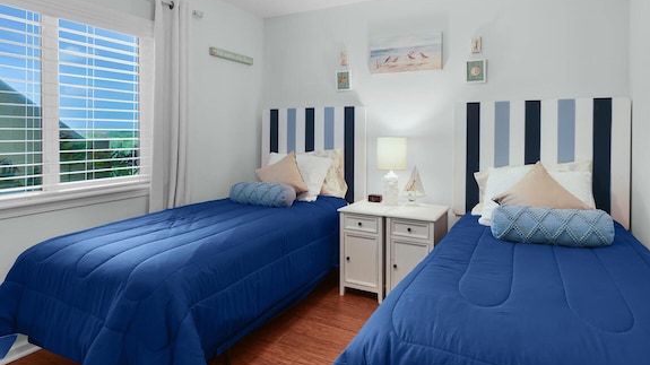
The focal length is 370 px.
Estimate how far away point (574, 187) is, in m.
2.357
